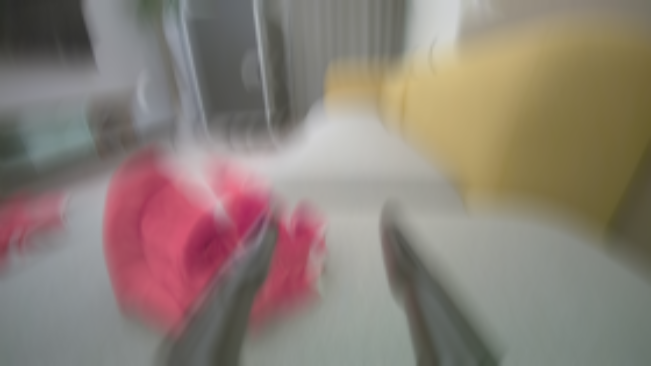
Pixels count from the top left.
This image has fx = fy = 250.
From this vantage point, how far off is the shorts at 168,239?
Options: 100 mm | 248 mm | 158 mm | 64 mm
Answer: 248 mm
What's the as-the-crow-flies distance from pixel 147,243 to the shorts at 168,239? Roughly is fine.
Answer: 18 mm
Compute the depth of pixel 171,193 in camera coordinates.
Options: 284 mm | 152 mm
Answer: 284 mm
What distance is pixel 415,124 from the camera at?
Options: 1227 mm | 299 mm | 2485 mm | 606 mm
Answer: 1227 mm
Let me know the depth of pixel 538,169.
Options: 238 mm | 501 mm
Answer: 501 mm
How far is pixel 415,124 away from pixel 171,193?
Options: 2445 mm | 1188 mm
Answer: 1188 mm
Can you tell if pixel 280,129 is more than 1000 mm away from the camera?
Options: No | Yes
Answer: Yes
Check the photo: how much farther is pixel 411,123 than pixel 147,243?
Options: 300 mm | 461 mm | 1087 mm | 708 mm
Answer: 1087 mm
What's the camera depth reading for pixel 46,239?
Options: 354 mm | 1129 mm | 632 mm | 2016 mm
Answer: 354 mm
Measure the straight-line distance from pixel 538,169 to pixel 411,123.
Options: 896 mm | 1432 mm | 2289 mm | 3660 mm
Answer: 896 mm
